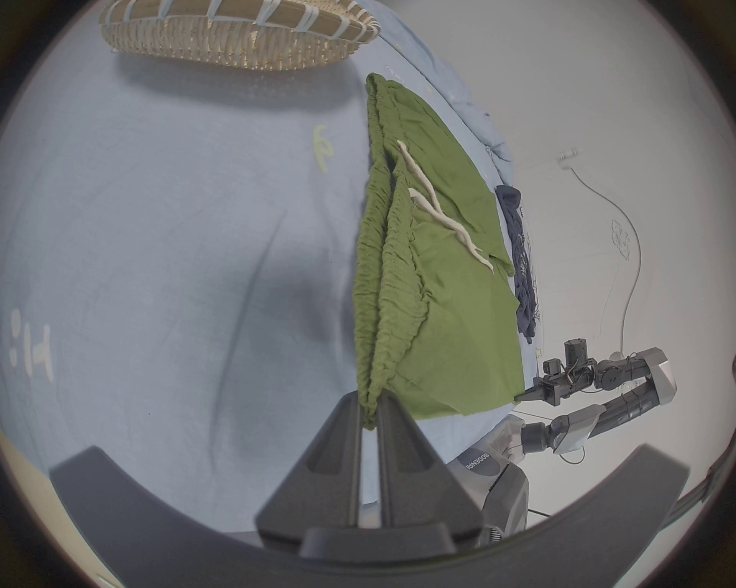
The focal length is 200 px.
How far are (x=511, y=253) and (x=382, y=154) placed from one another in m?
0.637

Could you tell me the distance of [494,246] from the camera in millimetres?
313

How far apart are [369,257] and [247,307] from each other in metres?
0.074

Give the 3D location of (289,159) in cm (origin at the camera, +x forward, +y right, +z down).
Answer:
(11.9, -5.6, -9.7)

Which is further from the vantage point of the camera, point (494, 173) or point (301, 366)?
point (494, 173)

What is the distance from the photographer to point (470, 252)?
0.246 metres

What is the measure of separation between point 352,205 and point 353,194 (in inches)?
0.48

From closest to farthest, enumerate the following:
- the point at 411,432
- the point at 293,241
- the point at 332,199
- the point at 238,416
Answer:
the point at 411,432 → the point at 238,416 → the point at 293,241 → the point at 332,199

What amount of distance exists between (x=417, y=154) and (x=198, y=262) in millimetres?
221

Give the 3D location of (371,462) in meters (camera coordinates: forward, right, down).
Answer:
(0.130, 0.003, 0.136)

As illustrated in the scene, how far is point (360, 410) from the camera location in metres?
0.078

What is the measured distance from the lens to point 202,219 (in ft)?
0.274

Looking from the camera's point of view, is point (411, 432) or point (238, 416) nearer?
point (411, 432)

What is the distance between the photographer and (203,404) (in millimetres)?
74

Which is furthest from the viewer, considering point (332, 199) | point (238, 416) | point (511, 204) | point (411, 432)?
point (511, 204)

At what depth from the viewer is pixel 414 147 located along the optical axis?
184 millimetres

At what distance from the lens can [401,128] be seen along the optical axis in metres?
0.181

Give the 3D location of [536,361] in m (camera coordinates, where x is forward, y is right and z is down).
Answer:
(0.736, 0.806, 0.321)

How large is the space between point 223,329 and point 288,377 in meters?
0.045

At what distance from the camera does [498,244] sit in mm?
327

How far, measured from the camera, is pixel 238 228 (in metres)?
0.096

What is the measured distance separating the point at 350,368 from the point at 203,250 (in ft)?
0.382
